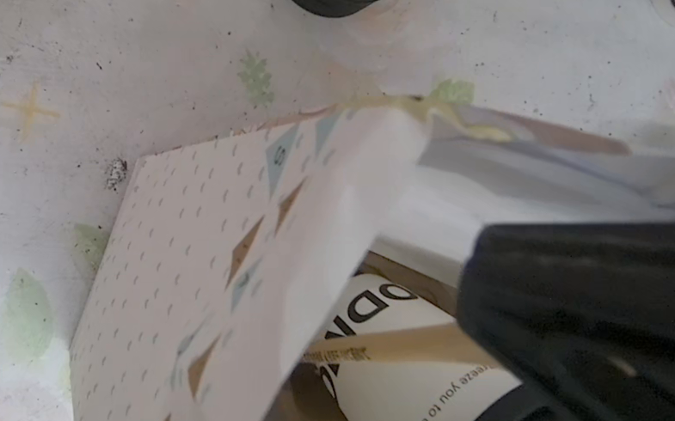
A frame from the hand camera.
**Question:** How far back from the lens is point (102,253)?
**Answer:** 31.1cm, roughly.

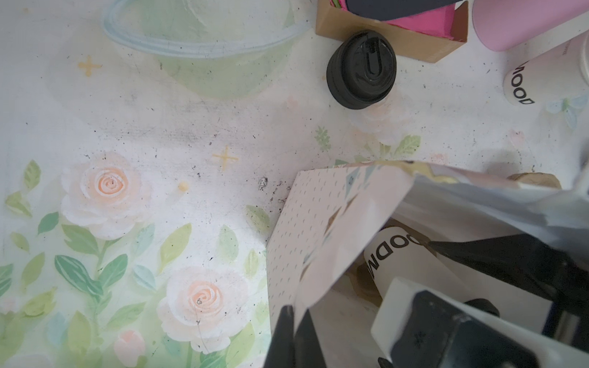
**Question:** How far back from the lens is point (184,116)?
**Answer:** 31.2cm, roughly.

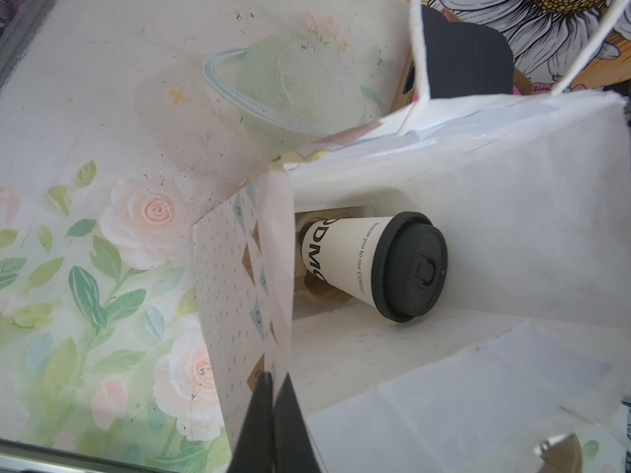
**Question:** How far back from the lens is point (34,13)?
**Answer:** 25.8cm, roughly.

